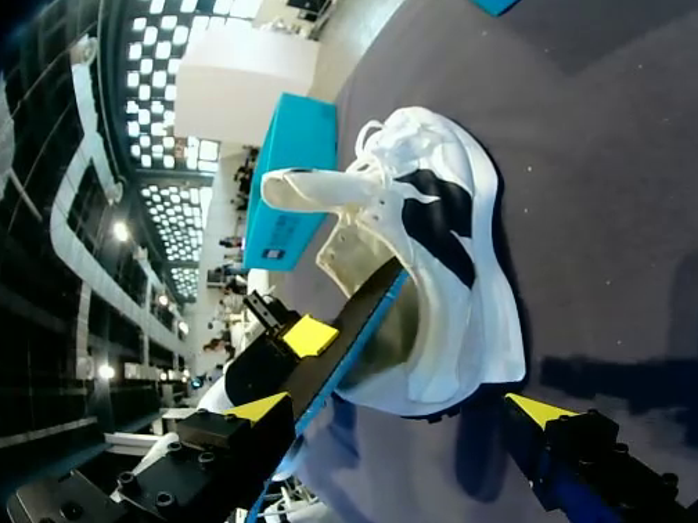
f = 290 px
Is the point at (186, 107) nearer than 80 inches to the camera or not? No.
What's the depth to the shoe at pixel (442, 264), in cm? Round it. About 17 centimeters.
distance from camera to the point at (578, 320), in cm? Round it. About 14 centimeters.
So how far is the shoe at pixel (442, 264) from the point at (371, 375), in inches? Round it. About 3 inches.
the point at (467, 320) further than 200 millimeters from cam No.
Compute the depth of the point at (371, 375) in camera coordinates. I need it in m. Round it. About 0.15 meters.
